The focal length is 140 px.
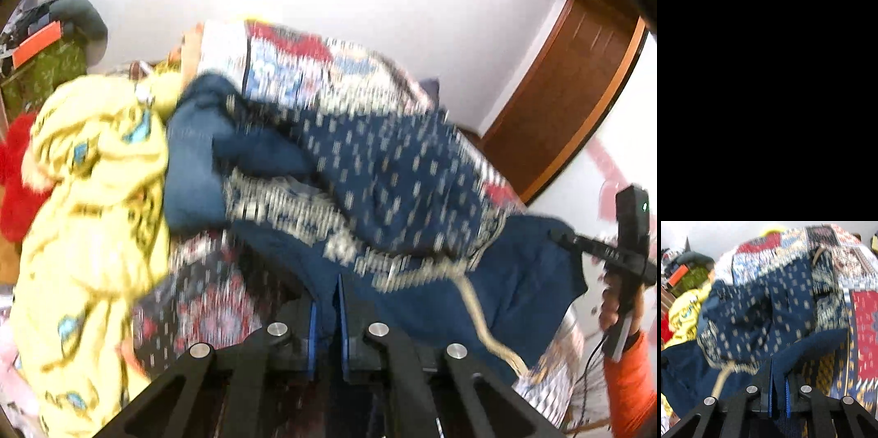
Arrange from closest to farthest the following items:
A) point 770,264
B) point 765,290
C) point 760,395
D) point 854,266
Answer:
point 760,395, point 765,290, point 854,266, point 770,264

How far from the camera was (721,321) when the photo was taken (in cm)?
27.3

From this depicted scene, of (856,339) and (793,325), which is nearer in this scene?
(856,339)

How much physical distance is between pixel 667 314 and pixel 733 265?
19.59 inches

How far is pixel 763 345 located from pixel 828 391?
14.7 centimetres

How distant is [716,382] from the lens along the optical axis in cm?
22.6

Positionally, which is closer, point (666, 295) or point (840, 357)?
point (840, 357)

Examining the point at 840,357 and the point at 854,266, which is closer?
the point at 840,357

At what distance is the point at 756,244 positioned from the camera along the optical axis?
2.033 ft

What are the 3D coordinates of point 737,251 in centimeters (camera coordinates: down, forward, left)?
(-40.3, 61.4, 17.2)

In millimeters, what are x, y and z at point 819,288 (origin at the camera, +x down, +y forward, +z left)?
(-87, 260, -102)

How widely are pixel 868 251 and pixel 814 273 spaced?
0.349 metres

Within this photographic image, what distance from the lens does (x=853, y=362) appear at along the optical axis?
0.585 feet

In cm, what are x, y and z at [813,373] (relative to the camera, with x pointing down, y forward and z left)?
(6.6, 19.2, -6.6)

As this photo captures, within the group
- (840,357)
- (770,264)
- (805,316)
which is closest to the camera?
(840,357)

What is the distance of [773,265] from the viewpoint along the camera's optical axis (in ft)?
1.521

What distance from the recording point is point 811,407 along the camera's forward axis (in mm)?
62

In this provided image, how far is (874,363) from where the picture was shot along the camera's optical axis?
0.525 ft

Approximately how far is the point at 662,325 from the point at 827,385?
86.4 cm

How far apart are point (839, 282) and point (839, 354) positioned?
200mm

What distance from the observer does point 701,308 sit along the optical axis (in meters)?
0.533

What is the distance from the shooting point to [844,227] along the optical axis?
2.945 feet

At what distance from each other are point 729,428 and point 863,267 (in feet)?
1.641
